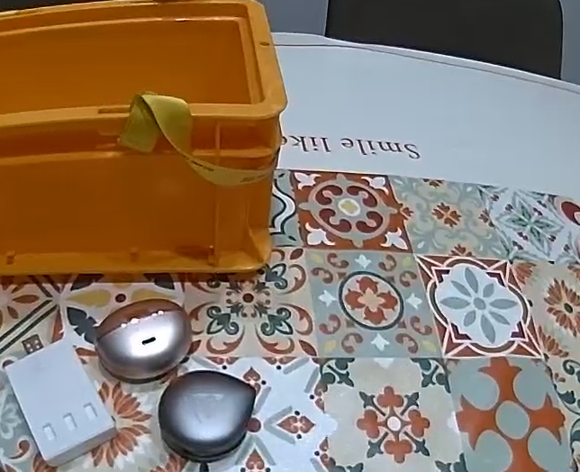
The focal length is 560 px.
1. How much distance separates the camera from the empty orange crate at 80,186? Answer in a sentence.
The empty orange crate at 80,186 has a depth from the camera of 33.6 cm.
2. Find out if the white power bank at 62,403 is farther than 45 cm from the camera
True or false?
false
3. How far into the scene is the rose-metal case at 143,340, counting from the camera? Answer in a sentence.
The depth of the rose-metal case at 143,340 is 32.9 cm.
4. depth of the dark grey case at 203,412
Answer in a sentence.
The camera's distance to the dark grey case at 203,412 comes out to 30.2 cm.
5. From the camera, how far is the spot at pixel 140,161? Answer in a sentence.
The depth of the spot at pixel 140,161 is 32.4 cm.
